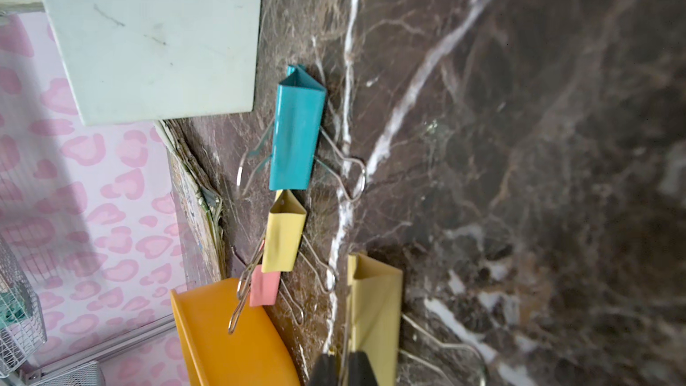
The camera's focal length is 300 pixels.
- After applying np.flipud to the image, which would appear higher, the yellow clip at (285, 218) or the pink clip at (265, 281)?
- the pink clip
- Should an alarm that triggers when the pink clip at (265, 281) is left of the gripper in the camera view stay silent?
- no
